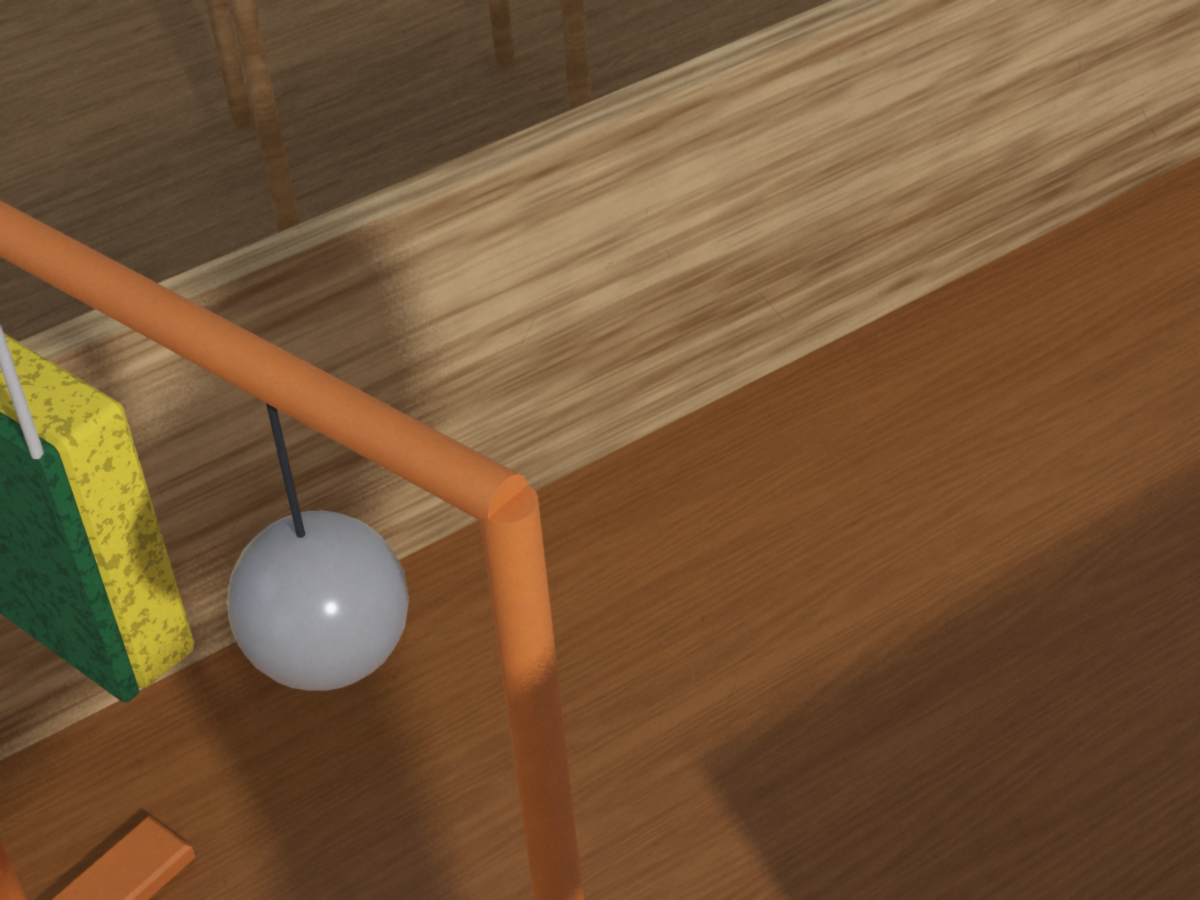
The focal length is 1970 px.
Q1. What's the distance from my viewpoint to the ball near 317,601 in cm? Number only.
A1. 44.8

Q2. What's the distance from my viewpoint to the spot at 40,541 in cm? Number only.
A2. 56.7

Q3. What's the distance from my viewpoint to the sponge near 84,535 in cm? Number only.
A3. 55.4

Q4. What's the distance from my viewpoint to the spot at 371,660 in cm? Number only.
A4. 46.0

Q5. What's the distance from my viewpoint to the spot at 487,510 in cm? Number only.
A5. 38.3

Q6. What's the distance from my viewpoint to the spot at 753,736 in cm? Number only.
A6. 94.1

